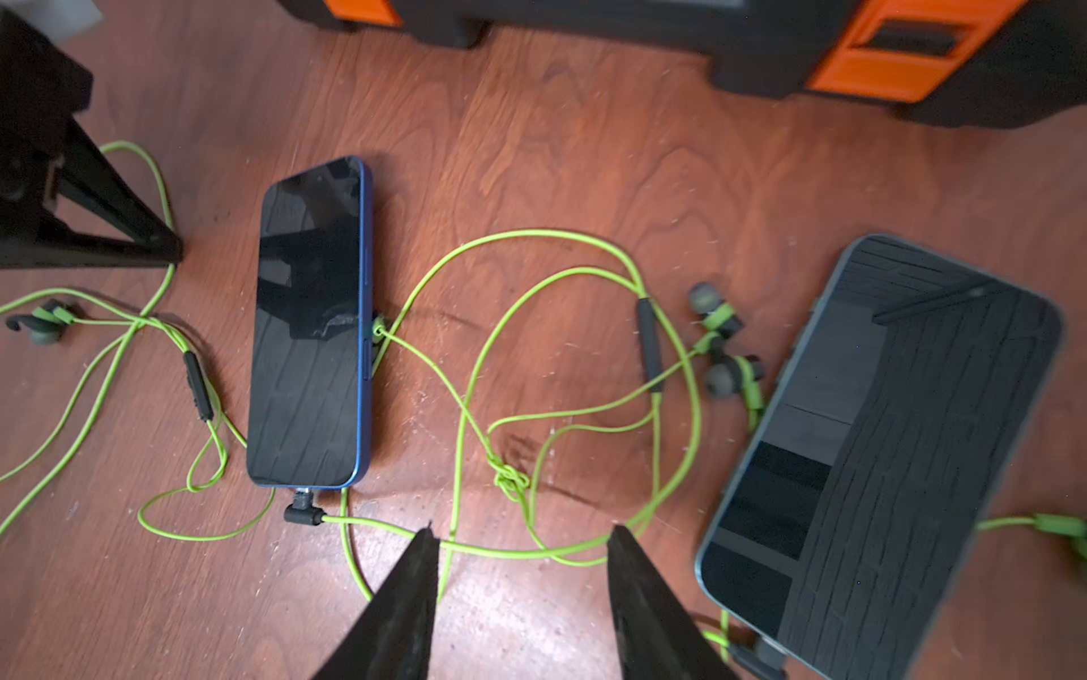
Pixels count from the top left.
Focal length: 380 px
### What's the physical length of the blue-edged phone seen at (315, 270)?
approximately 14.2 cm

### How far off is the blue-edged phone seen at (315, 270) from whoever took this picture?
approximately 18.2 cm

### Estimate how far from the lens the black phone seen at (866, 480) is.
approximately 13.6 cm

